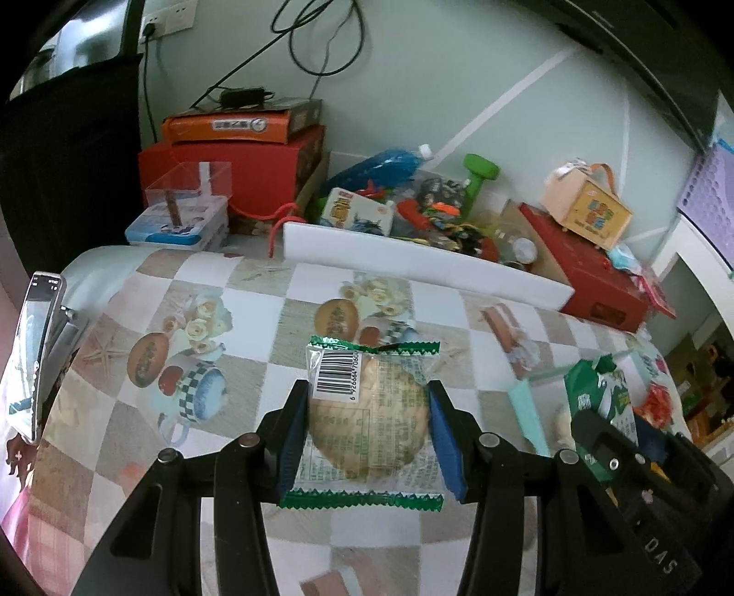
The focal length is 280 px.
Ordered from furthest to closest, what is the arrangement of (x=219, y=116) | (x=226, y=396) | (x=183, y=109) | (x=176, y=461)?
(x=183, y=109) → (x=219, y=116) → (x=226, y=396) → (x=176, y=461)

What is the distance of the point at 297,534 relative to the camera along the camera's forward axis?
5.45 inches

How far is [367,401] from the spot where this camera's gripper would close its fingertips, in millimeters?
23

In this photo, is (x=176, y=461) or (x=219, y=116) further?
(x=219, y=116)

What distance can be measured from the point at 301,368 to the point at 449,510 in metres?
0.16

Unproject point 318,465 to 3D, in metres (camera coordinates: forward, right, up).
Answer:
(0.107, -0.020, -0.064)

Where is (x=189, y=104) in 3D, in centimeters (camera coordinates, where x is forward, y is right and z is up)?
(38.4, -37.7, 45.2)

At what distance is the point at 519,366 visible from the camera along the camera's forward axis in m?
0.27

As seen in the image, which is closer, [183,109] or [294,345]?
[294,345]

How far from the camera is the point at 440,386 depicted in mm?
112

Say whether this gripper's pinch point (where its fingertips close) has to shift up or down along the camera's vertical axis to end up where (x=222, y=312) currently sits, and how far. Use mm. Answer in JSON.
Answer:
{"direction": "up", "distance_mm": 38}

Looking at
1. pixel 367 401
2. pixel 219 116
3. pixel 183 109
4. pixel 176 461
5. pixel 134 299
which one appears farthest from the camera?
pixel 183 109

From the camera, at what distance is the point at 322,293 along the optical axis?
0.27 meters

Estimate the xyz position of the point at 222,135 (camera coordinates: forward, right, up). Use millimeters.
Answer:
(319, -215, 270)

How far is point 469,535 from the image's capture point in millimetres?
152

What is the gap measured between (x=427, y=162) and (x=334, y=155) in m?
0.19

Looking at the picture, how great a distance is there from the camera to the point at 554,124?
1.290 ft

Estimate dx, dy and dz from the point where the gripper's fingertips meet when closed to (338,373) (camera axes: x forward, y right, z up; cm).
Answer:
(-1.5, -1.1, 1.1)

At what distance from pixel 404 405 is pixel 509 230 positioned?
0.44 meters

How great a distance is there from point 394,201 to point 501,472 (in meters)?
0.46

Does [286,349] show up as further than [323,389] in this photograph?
Yes

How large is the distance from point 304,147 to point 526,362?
41.6cm

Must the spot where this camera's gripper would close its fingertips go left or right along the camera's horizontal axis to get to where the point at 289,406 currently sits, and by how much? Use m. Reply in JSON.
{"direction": "left", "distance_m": 0.028}

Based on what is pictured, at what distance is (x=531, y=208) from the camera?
531 mm

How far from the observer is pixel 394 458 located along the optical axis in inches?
3.94

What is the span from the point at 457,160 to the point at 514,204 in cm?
17.2

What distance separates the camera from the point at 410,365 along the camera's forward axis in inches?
4.93
